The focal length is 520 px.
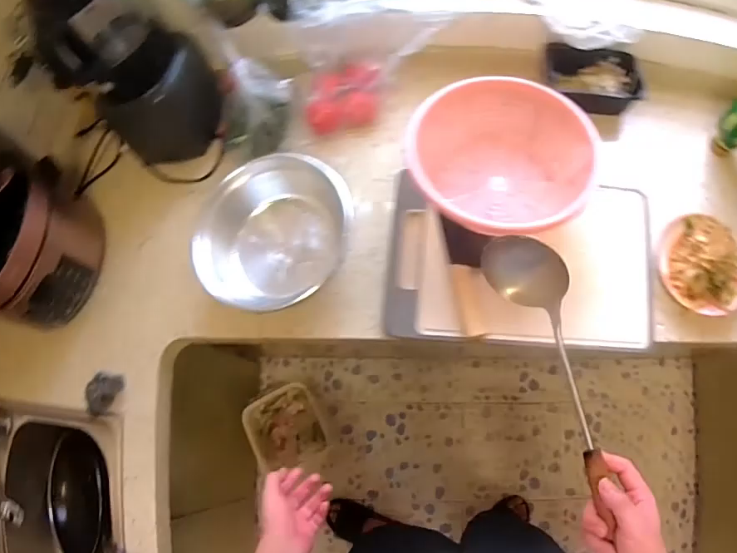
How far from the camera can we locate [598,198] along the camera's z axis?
32.75 inches

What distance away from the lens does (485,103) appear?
2.728ft

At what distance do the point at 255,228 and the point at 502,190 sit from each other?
0.43 meters

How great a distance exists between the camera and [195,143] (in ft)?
3.21

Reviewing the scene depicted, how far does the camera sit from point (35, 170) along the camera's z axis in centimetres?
73.1

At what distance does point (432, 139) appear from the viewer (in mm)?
873

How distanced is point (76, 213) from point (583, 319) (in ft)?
3.31

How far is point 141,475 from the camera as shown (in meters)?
0.79

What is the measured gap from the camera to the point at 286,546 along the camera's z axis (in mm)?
562

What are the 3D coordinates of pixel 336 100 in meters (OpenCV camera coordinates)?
(-0.068, -0.325, 0.914)

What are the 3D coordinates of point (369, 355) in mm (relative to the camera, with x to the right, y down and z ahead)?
(1, 246, 1609)

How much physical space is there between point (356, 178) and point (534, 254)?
0.50m

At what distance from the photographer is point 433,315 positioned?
782 millimetres

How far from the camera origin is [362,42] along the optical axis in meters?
0.84

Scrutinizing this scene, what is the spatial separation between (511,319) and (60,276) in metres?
0.78

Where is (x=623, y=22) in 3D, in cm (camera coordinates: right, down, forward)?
(40.9, -45.1, 72.4)

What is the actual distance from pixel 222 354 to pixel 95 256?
0.59m

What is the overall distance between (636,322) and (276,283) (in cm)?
59.0
